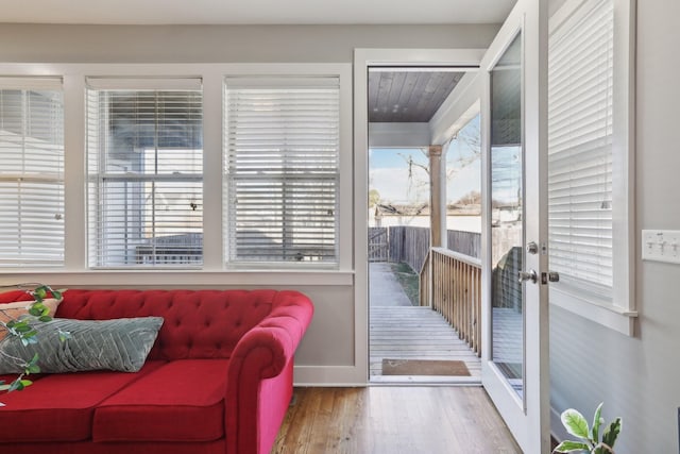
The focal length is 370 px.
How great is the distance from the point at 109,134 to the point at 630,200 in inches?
122

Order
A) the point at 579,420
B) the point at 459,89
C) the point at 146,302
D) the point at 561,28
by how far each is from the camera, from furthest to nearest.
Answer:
the point at 459,89 → the point at 146,302 → the point at 561,28 → the point at 579,420

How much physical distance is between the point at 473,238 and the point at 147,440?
133 inches

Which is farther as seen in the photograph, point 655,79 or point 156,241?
point 156,241

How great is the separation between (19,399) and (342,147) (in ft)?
7.17

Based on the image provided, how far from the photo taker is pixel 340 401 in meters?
2.43

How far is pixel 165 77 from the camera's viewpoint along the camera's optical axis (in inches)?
103

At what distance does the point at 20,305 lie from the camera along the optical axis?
2.12m

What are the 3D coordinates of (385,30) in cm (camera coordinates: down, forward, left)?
(-139, 262, -32)

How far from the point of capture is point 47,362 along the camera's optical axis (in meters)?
1.88

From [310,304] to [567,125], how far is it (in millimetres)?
1744

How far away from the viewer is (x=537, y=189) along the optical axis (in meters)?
1.58

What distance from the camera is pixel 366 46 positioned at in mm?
2621

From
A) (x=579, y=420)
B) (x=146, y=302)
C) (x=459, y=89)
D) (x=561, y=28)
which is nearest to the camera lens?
(x=579, y=420)

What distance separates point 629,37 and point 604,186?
0.58 m

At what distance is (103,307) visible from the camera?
2.29m

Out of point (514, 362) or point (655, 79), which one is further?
point (514, 362)

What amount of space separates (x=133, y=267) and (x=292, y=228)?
1175 millimetres

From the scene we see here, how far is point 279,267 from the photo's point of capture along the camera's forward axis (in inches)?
105

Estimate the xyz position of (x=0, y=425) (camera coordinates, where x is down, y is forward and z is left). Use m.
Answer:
(0.83, 1.55, 1.42)

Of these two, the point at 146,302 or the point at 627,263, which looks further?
the point at 146,302

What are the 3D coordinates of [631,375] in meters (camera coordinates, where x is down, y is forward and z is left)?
(0.58, 1.44, -1.13)

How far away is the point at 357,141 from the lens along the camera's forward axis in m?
2.61
